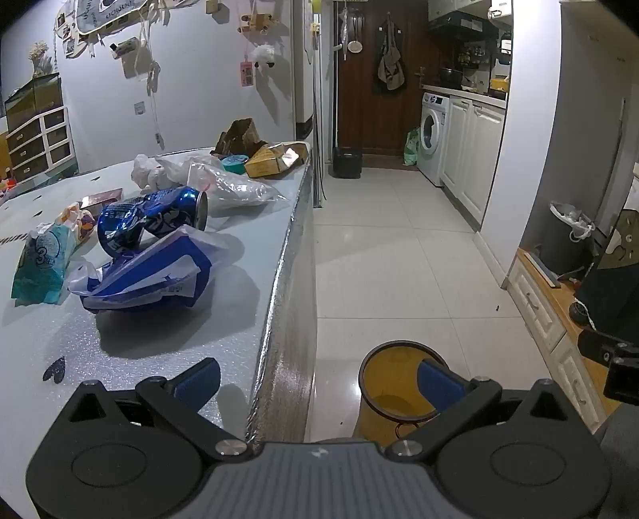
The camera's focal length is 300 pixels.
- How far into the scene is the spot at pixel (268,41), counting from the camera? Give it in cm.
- Looks like 79.3 cm.
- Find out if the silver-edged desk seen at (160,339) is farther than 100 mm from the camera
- yes
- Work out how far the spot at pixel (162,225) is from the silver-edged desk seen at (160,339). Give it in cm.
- I'd say 9.6 cm.
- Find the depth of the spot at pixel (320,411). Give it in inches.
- I'd say 36.4 in.
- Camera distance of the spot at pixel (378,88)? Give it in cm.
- 252.4 cm, roughly.
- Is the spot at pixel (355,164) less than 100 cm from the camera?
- no
